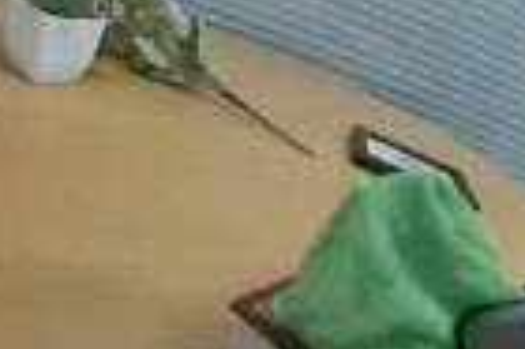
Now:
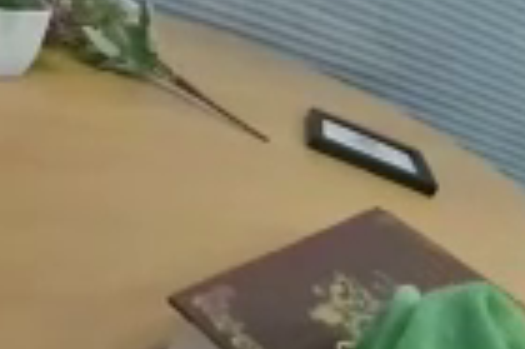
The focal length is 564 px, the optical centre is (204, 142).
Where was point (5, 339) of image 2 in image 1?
[63, 339]
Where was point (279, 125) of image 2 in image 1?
[324, 141]
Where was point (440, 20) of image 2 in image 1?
[481, 41]
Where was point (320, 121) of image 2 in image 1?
[364, 139]
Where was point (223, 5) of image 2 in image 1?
[265, 20]
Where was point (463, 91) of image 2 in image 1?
[502, 113]
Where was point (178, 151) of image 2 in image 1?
[225, 163]
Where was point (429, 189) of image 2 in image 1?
hidden
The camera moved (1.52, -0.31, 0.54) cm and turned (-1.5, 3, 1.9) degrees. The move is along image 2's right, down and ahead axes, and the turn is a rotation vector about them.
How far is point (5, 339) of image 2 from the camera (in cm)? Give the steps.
Same point in image 1: (63, 339)
Lens distortion: too large to triangulate
Estimated depth ≈ 23.9 cm
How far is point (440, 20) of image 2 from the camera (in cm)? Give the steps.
Same point in image 1: (481, 41)
Lens distortion: too large to triangulate
Estimated depth ≈ 98.8 cm
